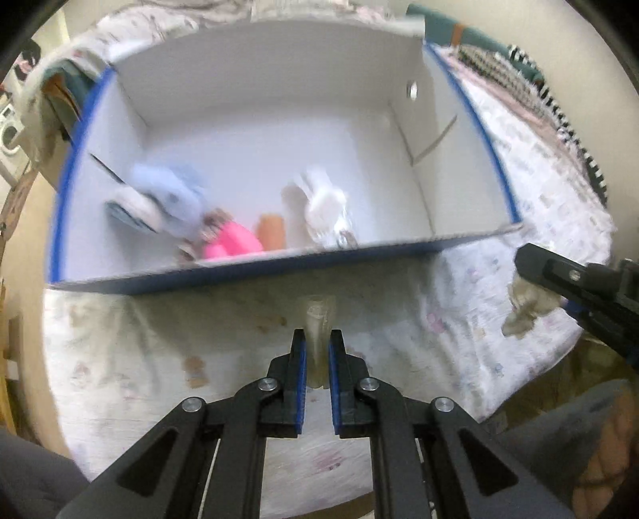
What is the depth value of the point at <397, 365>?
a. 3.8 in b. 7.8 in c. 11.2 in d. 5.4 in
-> b
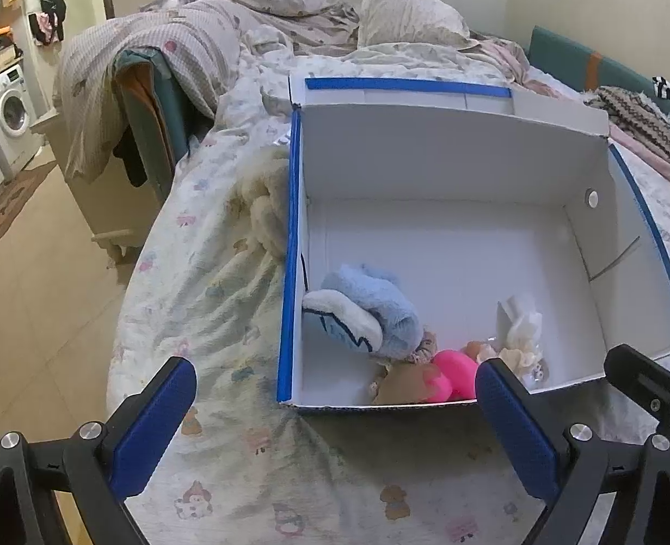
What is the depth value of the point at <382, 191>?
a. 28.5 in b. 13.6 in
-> b
